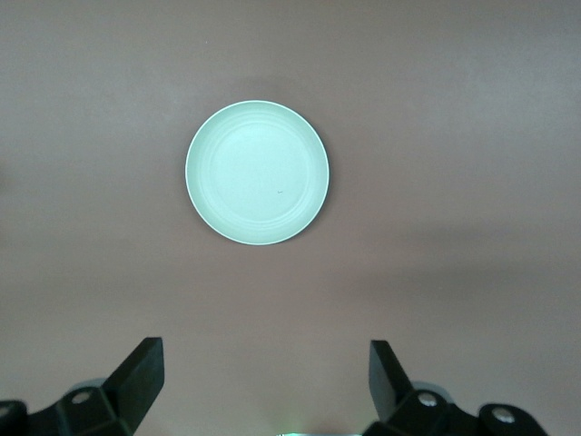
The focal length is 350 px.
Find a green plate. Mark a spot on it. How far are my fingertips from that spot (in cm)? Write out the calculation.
Where the fingertips would meet: at (269, 347), depth ≈ 16.4 cm
Green plate: at (257, 163), depth ≈ 56.9 cm
Forward = object depth - fingertip depth = 56.9 - 16.4 = 40.5 cm
Right of the fingertips ≈ -4.6 cm
Down from the fingertips ≈ -14.9 cm
Straight-line distance = √(forward² + right² + down²) = √(40.5² + (-4.6)² + (-14.9)²) = 43.4 cm
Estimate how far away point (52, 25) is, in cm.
54.3
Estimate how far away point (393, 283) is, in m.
0.603
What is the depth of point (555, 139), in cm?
55.2
